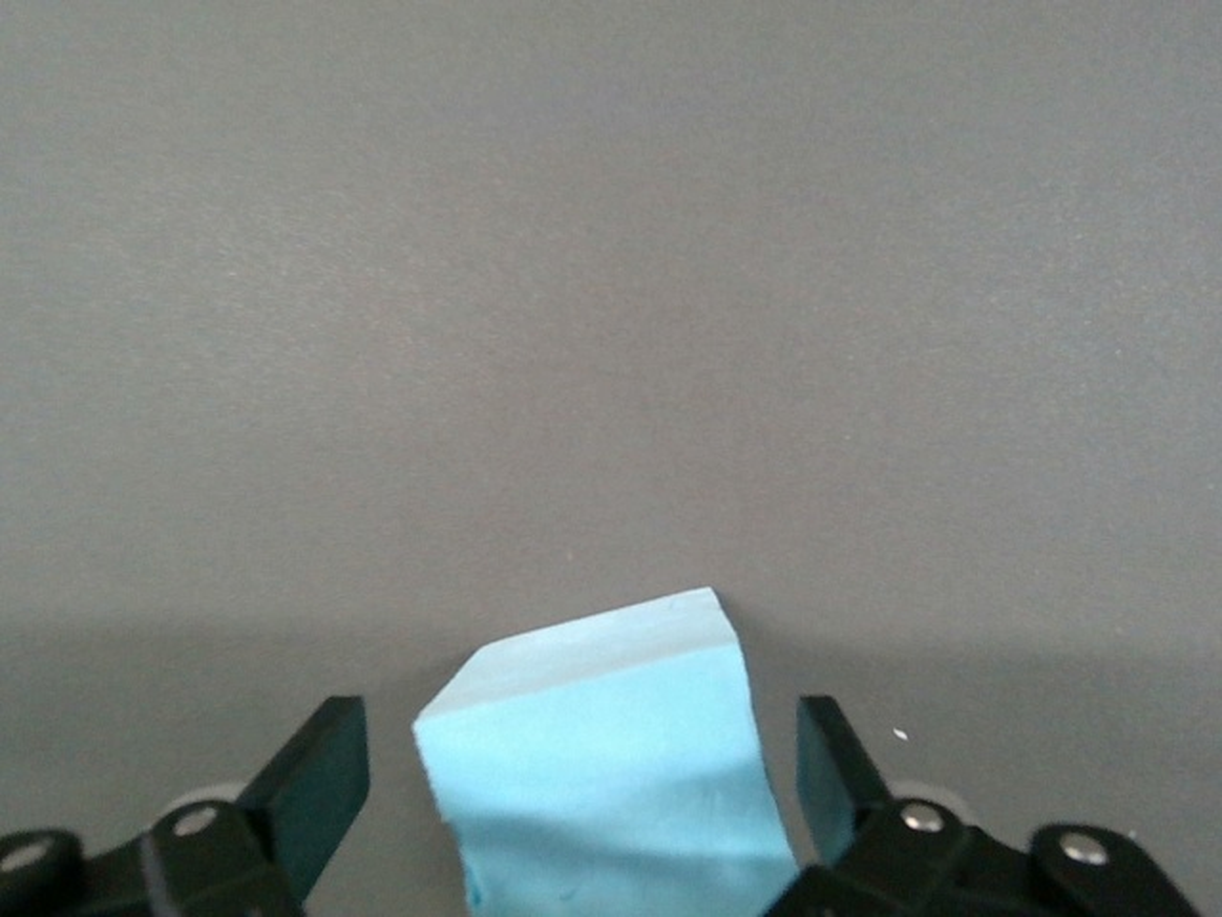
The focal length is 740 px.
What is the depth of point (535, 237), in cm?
19.7
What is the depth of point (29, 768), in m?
0.196
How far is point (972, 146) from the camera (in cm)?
19.6
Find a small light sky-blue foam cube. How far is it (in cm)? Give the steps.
Pixel: (592, 755)
Opposite edges: (449, 823), (758, 744)
Size in pixels = sqrt((758 - 449)^2 + (823 - 744)^2) = 319 px
Real size ≈ 6.3 cm
Depth = focal length * real size / size in pixels = 740 * 6.3 / 319 = 14.6 cm
